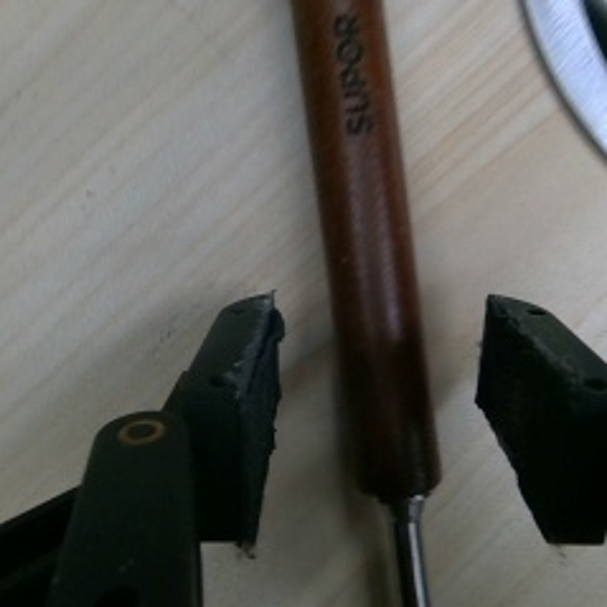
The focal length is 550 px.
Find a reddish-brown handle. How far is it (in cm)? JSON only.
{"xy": [346, 72], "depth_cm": 10.6}
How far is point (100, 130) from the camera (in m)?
0.119
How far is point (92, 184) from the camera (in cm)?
12.0
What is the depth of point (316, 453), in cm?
12.2
